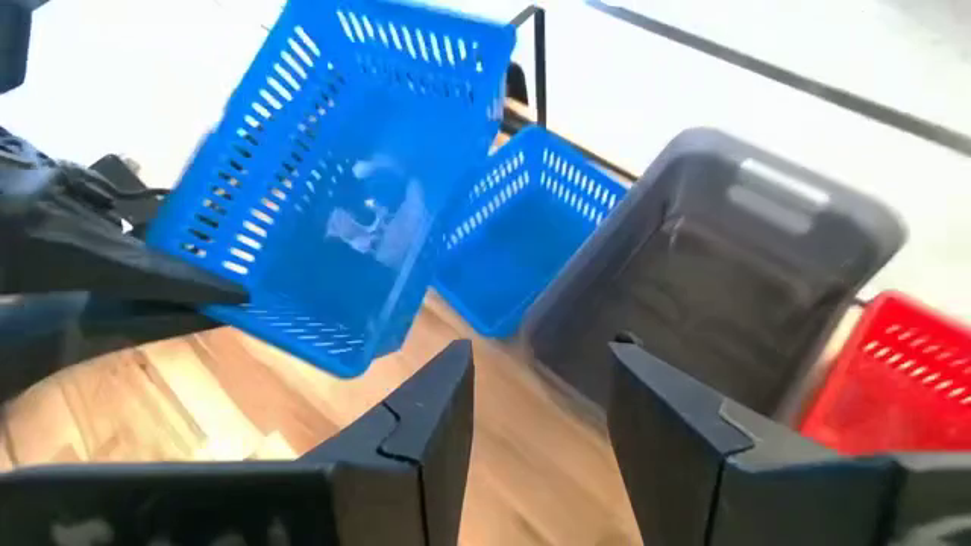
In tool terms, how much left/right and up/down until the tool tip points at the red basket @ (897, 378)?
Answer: 25.9 centimetres to the right, 12.4 centimetres down
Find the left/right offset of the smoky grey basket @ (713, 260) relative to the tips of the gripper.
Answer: 17.2 centimetres to the right
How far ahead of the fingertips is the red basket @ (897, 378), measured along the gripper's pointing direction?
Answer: 18.6 centimetres
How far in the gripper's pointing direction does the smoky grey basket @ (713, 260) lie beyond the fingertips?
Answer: 29.4 centimetres
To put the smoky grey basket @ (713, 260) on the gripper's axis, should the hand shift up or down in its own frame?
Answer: down
